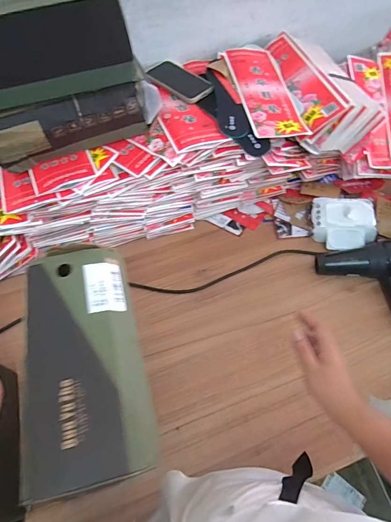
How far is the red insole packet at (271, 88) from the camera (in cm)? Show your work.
Opposite edges: (238, 47), (284, 137)
Physical size ~ 22.5 cm
Apparent size = sqrt((284 - 238)**2 + (137 - 47)**2) = 101 px
Focal length ~ 340 px
Depth = focal length * physical size / apparent size = 340 * 22.5 / 101 = 75.7 cm
